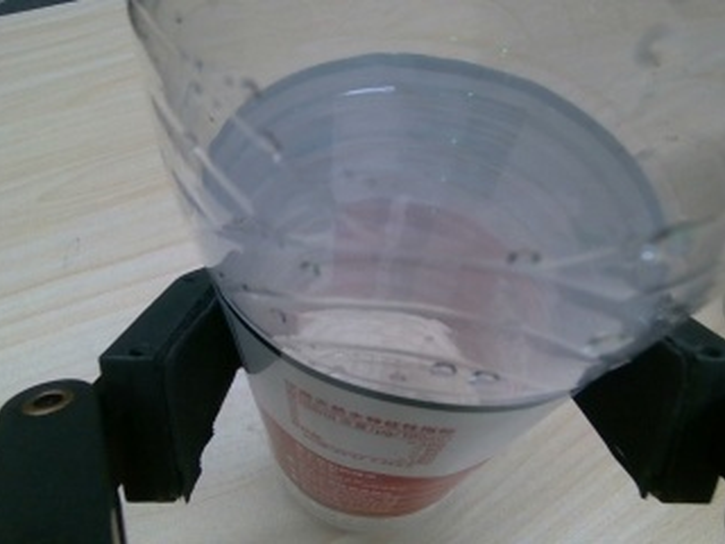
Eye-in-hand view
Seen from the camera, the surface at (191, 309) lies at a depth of 8.1 cm.
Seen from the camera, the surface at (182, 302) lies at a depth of 8.3 cm.
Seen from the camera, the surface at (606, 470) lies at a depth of 17.0 cm.
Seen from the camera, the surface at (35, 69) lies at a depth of 28.9 cm.
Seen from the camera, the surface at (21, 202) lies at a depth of 22.9 cm.
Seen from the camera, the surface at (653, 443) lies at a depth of 7.7 cm.
